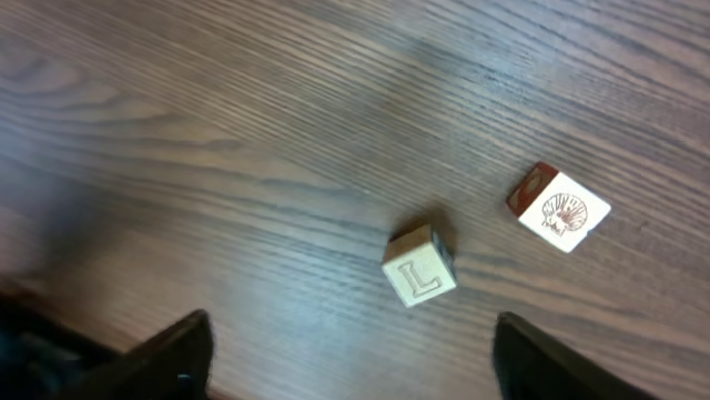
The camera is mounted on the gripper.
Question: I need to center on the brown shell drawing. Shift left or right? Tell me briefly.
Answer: My answer: right.

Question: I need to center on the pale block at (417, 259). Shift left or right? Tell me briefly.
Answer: My answer: right.

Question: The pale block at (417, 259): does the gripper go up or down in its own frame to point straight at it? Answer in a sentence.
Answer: It's down.

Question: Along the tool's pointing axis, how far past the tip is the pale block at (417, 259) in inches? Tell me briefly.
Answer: Something like 3.4 inches.

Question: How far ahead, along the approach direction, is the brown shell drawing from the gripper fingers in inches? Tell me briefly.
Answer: 3.2 inches forward.

